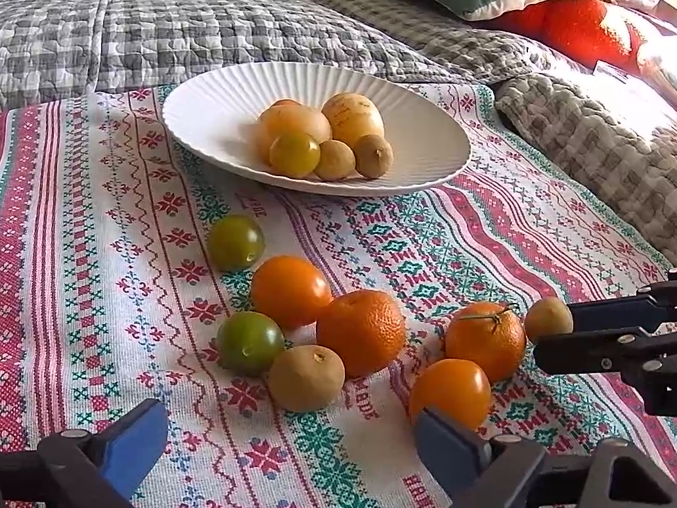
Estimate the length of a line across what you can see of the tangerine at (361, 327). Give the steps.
Physical size ≈ 3.5 cm
Edges: (335, 298), (391, 361)
Size in pixels = √((391 - 335)² + (361 - 298)²) = 84 px
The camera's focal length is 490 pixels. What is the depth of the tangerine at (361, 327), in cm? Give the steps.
Distance from the camera = focal length · physical size / size in pixels = 490 · 3.5 / 84 = 20.4 cm
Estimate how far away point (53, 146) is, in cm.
31.9
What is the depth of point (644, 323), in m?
0.187
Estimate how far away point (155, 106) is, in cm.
37.7
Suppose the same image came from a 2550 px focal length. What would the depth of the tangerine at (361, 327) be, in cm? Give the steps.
Distance from the camera = focal length · physical size / size in pixels = 2550 · 3.5 / 84 = 106.2 cm
